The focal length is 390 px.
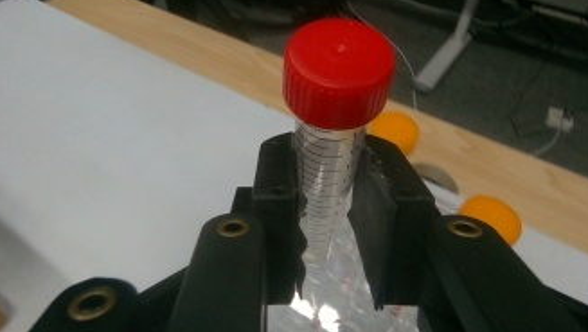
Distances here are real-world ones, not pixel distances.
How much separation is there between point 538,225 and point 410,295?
10.98 inches

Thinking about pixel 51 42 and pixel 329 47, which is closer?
pixel 329 47

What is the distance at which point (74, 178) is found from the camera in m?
0.30

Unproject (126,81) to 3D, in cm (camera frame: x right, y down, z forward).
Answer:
(-16.4, -8.3, 37.6)

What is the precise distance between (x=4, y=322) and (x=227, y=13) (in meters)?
1.41

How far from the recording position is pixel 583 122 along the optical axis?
1281mm

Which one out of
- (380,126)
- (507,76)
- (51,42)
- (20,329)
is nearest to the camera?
(380,126)

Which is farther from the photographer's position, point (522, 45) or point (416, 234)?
point (522, 45)

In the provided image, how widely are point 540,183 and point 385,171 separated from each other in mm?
313

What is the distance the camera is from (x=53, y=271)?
0.25 metres

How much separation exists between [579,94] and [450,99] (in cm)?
47.4

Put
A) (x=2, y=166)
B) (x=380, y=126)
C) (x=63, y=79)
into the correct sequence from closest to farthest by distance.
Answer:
1. (x=380, y=126)
2. (x=2, y=166)
3. (x=63, y=79)

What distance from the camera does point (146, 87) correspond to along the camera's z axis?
37.2 centimetres

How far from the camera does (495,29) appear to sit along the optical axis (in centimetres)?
164.0

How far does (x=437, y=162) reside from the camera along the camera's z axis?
1.131 ft

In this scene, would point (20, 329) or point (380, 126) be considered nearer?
point (380, 126)

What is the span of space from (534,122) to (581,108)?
20.9 cm

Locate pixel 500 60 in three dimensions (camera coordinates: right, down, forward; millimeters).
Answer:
(802, -412, 1505)

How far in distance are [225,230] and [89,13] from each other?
1.792ft

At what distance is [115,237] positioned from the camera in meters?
0.27

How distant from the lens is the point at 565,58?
152.5 cm

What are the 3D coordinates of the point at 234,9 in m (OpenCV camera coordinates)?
(-0.239, -0.631, 1.540)

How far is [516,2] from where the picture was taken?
172.8 centimetres
